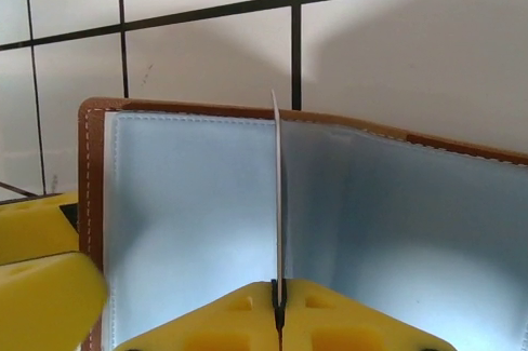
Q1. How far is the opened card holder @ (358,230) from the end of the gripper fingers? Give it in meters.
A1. 0.035 metres

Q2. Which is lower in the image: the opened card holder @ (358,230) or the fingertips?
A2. the fingertips

